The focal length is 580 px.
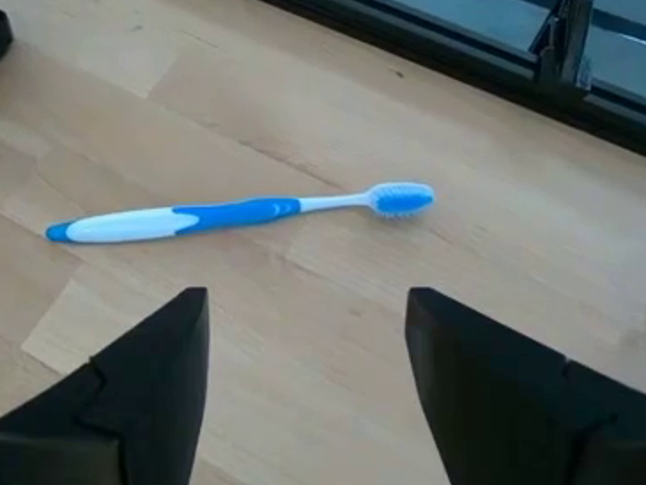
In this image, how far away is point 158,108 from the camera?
296 mm

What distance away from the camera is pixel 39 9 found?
1.039ft

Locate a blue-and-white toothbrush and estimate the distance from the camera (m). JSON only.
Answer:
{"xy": [238, 218], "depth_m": 0.266}

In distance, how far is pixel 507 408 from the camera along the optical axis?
0.076 metres

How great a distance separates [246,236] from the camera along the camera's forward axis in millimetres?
270

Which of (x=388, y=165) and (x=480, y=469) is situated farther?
(x=388, y=165)

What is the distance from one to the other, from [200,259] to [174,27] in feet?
0.492

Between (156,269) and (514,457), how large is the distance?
0.681 ft

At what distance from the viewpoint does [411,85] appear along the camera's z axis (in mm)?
324

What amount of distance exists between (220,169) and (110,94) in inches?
3.03

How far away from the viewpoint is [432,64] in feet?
1.078

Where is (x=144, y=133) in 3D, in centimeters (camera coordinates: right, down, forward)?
(-9.3, -5.7, 28.8)

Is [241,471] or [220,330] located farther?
[220,330]

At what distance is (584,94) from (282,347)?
202 mm

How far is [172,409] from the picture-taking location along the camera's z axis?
0.075m

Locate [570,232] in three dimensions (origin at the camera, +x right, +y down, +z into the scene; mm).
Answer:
(120, -5, 293)

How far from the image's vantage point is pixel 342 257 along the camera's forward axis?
0.891 feet
